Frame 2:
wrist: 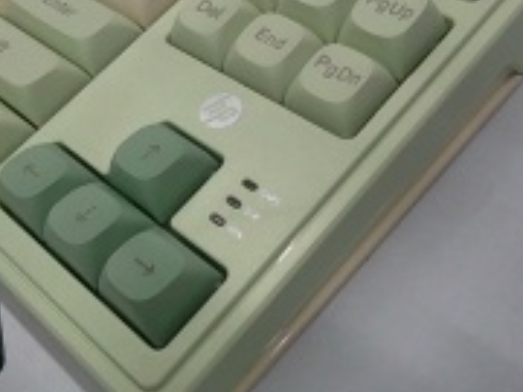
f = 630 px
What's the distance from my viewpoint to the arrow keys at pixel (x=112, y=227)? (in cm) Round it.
Roughly 12 cm from the viewpoint.

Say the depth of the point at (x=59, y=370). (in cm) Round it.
About 14 cm from the camera.

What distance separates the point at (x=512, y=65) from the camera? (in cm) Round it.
Depth: 16 cm.

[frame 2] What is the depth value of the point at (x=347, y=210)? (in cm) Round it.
Roughly 13 cm from the viewpoint.

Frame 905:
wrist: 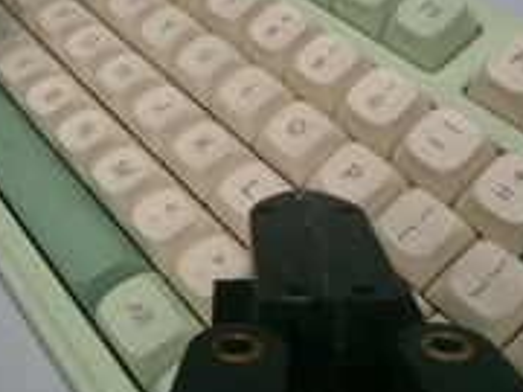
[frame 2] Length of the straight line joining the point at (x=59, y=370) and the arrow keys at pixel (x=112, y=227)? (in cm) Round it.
I get 4 cm.

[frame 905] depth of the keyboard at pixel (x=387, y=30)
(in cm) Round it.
It's about 17 cm away.

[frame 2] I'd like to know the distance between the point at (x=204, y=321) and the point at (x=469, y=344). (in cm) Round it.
Around 5 cm.

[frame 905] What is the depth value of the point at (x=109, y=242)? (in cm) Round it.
15 cm from the camera.

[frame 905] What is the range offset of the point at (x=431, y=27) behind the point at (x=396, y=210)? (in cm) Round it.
The point at (x=431, y=27) sits 2 cm further back.

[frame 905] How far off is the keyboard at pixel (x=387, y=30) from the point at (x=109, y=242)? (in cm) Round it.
Around 9 cm, point to point.

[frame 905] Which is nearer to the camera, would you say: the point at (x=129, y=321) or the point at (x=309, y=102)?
The point at (x=129, y=321) is in front.

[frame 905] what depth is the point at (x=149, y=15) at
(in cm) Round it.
It's about 19 cm away.

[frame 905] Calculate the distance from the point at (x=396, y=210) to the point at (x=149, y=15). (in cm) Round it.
Approximately 10 cm.

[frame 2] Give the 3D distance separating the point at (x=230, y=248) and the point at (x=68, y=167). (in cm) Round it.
I'd say 4 cm.

